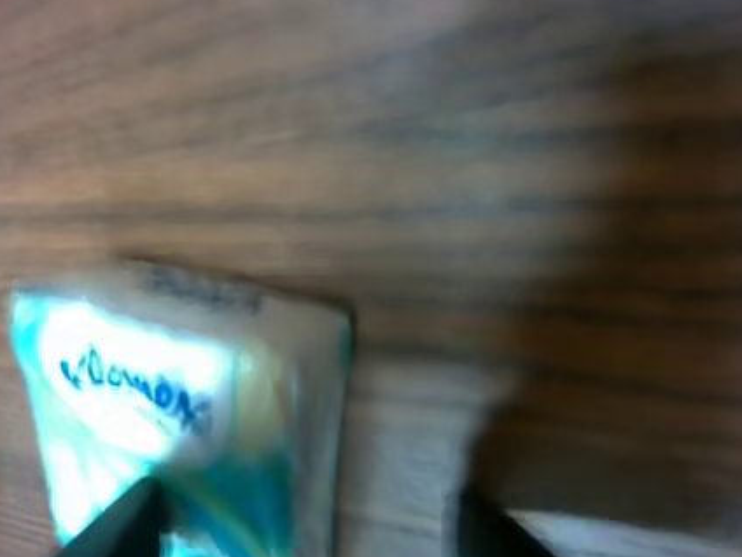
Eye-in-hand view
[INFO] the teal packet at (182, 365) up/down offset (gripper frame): 0.027 m up.
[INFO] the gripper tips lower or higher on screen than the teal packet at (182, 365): Lower.
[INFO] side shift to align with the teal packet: 0.021 m left.
